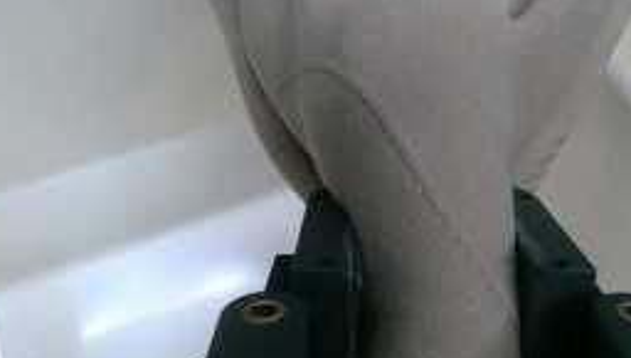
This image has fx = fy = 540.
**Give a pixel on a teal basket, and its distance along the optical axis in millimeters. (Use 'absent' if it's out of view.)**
absent

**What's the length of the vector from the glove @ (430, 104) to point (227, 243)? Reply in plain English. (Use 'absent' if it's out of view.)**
Measured point to point, the glove @ (430, 104) and point (227, 243) are 190 mm apart.

